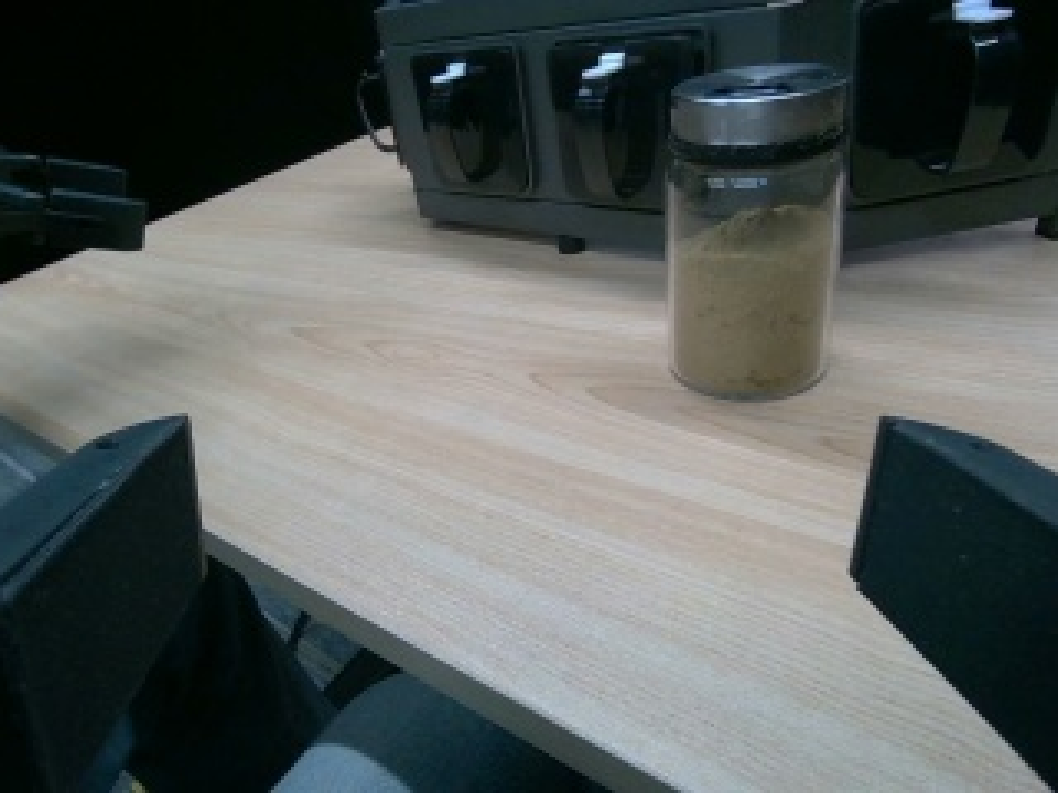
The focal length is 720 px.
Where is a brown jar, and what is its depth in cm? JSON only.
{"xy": [755, 232], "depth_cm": 20.5}
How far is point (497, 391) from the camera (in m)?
0.264
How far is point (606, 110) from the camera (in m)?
0.286
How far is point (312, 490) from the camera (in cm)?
23.2
